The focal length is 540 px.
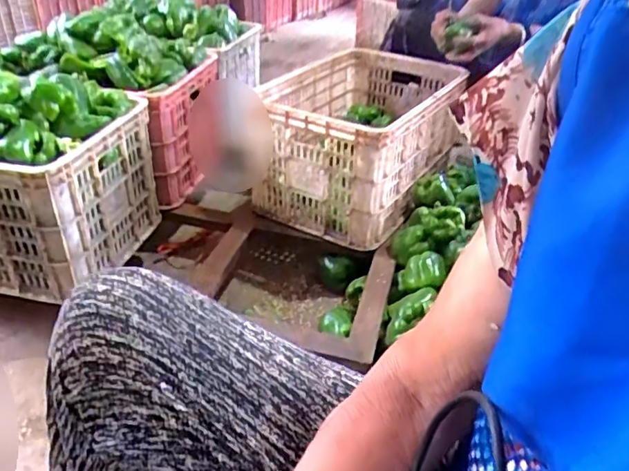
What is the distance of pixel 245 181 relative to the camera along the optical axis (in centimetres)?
159.8

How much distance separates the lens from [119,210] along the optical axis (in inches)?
41.13

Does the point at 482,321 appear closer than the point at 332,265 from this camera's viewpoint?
Yes

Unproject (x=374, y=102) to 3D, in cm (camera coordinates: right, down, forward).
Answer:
(17.3, -38.1, 153.4)

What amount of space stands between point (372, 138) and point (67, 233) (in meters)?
0.575

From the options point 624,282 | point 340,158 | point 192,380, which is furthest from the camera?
point 340,158

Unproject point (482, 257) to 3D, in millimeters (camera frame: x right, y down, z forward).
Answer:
(90, 12, 288)

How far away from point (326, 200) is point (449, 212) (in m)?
0.262

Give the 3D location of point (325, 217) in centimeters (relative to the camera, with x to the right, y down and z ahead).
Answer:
(2.4, -3.9, 118.8)

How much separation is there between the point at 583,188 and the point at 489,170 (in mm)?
74

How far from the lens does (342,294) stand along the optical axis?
4.040ft

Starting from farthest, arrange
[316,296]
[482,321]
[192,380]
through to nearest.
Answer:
[316,296], [192,380], [482,321]

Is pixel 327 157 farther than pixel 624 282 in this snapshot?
Yes

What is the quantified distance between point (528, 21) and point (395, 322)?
99.9 cm

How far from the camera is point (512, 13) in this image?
1537 millimetres

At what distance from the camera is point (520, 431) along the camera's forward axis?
24.2cm

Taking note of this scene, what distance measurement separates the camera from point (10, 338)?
41.52 inches

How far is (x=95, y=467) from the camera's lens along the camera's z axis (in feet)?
1.405

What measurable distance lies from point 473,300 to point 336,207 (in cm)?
88.1

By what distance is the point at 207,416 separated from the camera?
1.195 feet

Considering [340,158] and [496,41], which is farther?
[496,41]

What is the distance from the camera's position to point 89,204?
3.092ft

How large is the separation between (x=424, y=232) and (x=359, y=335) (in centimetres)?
28.5
